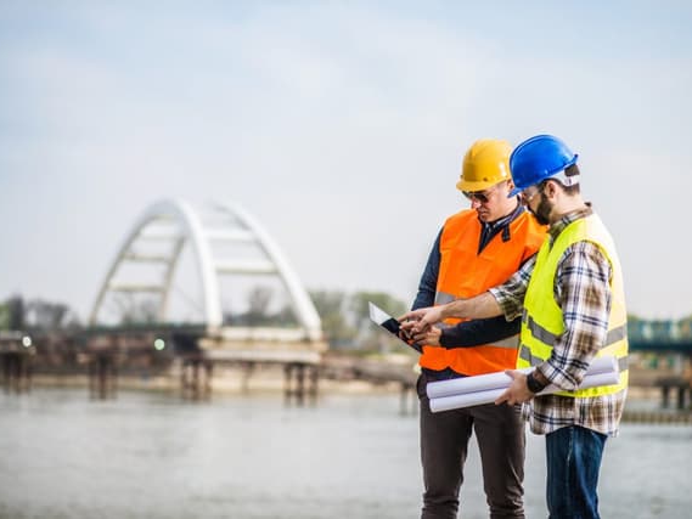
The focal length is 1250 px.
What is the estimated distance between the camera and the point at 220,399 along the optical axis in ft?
244

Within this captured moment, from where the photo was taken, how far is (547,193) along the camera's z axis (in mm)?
4161

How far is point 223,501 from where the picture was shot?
14.7 m

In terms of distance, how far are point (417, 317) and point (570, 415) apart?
93 centimetres

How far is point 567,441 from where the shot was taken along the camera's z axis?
158 inches

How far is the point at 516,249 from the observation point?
475cm

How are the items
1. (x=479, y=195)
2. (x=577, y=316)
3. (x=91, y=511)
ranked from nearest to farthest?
(x=577, y=316) < (x=479, y=195) < (x=91, y=511)

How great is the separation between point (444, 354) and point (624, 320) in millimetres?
958

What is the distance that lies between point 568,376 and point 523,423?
0.96m

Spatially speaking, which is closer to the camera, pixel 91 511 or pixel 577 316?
pixel 577 316

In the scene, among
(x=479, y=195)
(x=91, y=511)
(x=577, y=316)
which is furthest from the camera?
(x=91, y=511)

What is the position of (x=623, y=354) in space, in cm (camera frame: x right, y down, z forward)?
(90, 31, 407)

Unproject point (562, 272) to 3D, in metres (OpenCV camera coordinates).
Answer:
(0.69, 0.04, 3.99)

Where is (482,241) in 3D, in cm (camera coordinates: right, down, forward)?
(53, -7, 488)

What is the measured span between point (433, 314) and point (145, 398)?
6811 centimetres

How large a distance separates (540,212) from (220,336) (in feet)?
245

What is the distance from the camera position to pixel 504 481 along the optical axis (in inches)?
192

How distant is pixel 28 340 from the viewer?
75448mm

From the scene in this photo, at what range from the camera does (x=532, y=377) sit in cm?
397

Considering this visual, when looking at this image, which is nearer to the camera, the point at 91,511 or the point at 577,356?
the point at 577,356

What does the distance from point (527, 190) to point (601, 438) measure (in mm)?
851

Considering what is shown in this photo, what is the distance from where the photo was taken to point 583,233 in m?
4.00

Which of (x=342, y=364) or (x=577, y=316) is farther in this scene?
(x=342, y=364)
